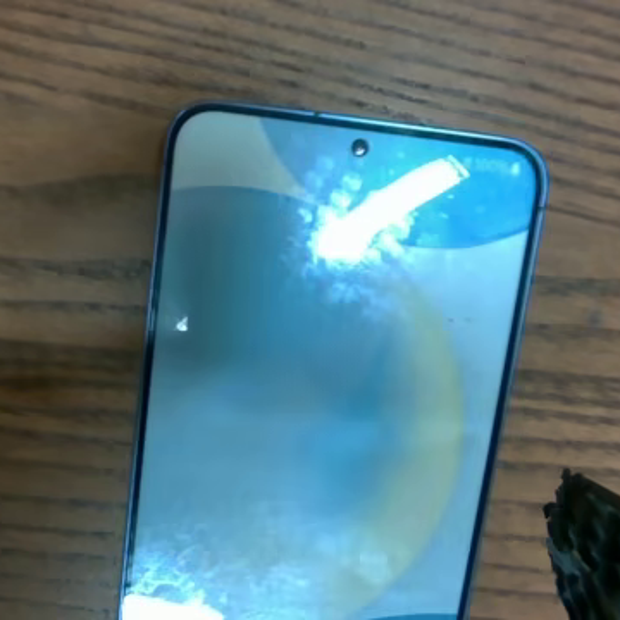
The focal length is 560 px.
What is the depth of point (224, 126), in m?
0.107
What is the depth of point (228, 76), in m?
0.115
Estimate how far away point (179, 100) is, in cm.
11.5
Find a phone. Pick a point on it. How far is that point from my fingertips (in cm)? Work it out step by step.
Where the fingertips would meet: at (245, 509), depth ≈ 9.5 cm
Phone: at (350, 224), depth ≈ 11.0 cm
Forward = object depth - fingertip depth = 11.0 - 9.5 = 1.5 cm
Right of the fingertips ≈ 2.0 cm
Down from the fingertips ≈ -5.1 cm
Total distance = √(forward² + right² + down²) = √(1.5² + 2.0² + (-5.1)²) = 5.7 cm
